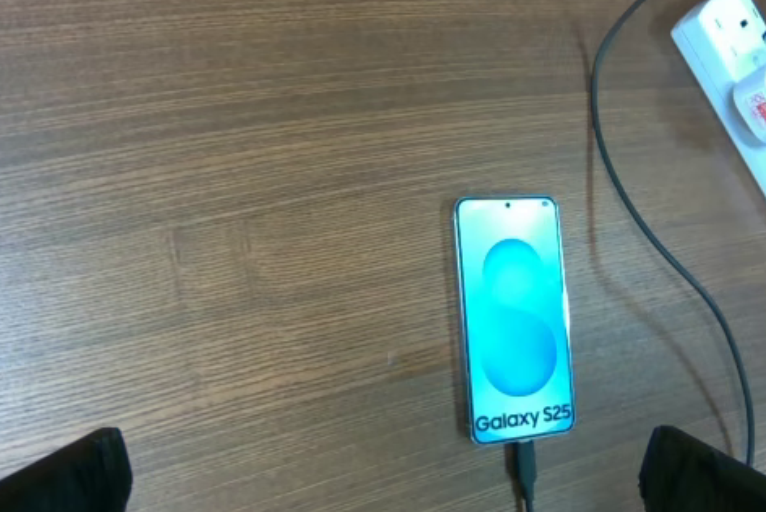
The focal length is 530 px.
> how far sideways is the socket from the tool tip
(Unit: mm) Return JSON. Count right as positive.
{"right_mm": 235}
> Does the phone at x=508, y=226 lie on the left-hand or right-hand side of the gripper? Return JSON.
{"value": "right"}
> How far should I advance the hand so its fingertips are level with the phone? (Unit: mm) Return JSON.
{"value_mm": 231}
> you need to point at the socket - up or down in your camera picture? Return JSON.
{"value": "up"}
